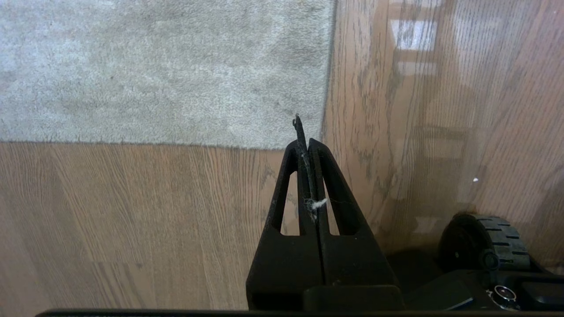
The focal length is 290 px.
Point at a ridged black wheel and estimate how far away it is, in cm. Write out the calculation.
Location: (476, 232)
Edges: (439, 242), (522, 241)
Size in the image = √((522 − 439)² + (242 − 241)²) = 83 px
Physical size ≈ 13.4 cm
Depth = focal length × physical size / size in the image = 290 × 13.4 / 83 = 46.8 cm
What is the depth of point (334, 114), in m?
0.470
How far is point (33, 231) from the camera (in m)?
0.616
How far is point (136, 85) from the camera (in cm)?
45.3
